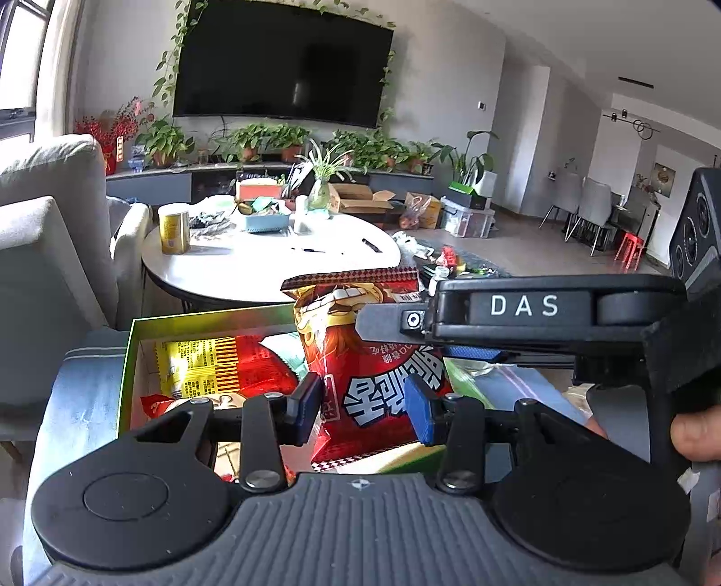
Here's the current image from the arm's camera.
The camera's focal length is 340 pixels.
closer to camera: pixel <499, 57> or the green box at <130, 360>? The green box at <130, 360> sits closer.
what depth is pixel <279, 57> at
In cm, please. It's roughly 186.7 centimeters from the lens.
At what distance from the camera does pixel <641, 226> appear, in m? 3.761 meters from the camera.
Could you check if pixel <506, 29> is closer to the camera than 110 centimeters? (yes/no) no
